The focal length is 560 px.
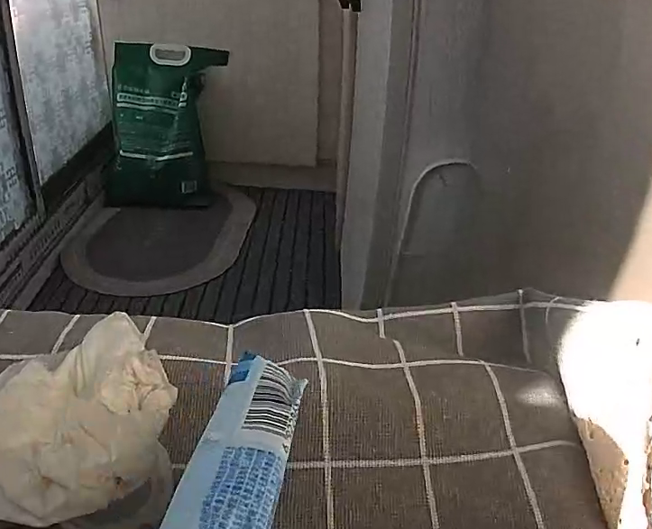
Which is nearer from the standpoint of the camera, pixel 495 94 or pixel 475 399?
pixel 475 399

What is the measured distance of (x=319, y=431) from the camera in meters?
0.174

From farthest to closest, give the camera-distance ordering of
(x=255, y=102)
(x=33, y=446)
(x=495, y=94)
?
1. (x=255, y=102)
2. (x=495, y=94)
3. (x=33, y=446)

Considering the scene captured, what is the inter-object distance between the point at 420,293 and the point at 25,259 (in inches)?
30.20

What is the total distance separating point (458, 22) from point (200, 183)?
39.06 inches

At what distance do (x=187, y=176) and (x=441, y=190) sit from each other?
0.915 metres

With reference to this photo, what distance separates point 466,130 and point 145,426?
39.6cm

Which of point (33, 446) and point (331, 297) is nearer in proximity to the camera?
point (33, 446)

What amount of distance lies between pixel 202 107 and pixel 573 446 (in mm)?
1315

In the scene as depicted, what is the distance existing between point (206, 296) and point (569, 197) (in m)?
0.832

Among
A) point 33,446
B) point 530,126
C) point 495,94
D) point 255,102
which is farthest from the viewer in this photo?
point 255,102

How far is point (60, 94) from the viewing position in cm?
113.5

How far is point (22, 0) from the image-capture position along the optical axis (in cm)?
88.7

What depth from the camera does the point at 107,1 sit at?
118.6 cm

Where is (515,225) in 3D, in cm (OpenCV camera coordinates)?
(12.0, -2.9, 33.6)

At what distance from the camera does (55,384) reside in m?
0.152

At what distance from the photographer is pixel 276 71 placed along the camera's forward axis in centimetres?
130.4

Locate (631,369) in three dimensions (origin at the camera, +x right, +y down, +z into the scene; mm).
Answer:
(99, 26, 155)

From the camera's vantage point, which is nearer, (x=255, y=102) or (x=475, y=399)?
(x=475, y=399)

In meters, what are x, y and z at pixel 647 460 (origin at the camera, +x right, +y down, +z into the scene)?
(0.105, 0.052, 0.147)

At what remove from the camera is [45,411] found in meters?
0.145

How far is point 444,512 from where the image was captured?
15.5cm

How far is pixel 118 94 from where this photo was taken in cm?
123.4
